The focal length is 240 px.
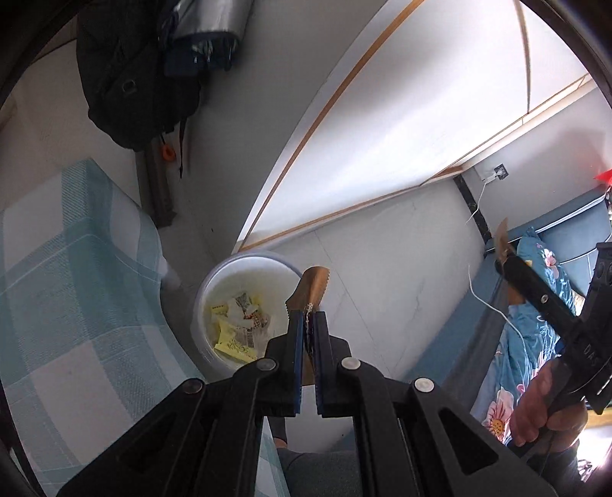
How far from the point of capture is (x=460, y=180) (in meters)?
1.285

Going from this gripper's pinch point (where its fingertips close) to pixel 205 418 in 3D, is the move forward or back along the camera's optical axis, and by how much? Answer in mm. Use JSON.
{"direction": "back", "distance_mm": 68}

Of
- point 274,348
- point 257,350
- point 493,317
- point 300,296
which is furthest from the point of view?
point 493,317

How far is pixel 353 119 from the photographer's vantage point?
0.162 metres

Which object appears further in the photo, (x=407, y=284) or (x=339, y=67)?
(x=407, y=284)

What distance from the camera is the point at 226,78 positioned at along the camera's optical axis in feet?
0.605

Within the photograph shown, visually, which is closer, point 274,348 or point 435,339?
point 274,348

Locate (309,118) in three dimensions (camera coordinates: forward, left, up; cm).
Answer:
(13.8, -0.3, 9.6)

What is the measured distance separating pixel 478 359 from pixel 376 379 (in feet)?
2.589

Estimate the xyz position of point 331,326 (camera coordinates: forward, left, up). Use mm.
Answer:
(630, -71, -180)

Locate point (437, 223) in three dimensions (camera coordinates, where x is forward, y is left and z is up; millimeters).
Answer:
(1014, -647, 183)

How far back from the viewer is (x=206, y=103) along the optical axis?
0.805 ft

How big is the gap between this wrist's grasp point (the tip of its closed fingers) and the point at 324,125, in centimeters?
13.8

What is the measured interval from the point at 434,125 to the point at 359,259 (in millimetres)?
531

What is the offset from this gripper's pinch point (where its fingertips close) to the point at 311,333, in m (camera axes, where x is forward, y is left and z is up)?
(-0.019, -0.003, -0.001)

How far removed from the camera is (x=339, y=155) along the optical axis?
0.715 feet

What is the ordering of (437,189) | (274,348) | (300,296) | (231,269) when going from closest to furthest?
(274,348), (300,296), (231,269), (437,189)

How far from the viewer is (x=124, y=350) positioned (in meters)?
0.103

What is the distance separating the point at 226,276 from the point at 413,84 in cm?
32.4

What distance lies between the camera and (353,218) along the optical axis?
775mm

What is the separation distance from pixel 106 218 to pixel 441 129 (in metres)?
0.411

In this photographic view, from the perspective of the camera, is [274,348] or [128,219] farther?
[128,219]

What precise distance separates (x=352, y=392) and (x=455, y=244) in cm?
125.1

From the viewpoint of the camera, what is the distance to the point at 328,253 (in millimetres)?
694

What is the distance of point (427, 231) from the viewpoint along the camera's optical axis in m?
0.954

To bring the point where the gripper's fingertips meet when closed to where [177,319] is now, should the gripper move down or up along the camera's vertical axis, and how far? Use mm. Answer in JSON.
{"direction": "down", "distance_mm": 96}

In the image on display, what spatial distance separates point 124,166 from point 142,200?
0.503 ft
